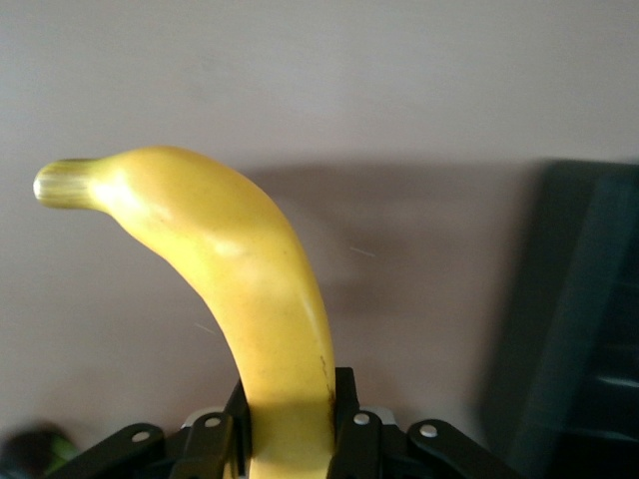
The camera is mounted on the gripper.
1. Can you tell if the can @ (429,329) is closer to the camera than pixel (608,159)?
No can in this image.
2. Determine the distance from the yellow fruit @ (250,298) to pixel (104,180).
About 2.2 inches.
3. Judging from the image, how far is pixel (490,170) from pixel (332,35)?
About 5.4 inches.
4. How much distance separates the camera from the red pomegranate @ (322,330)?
Not in the image.
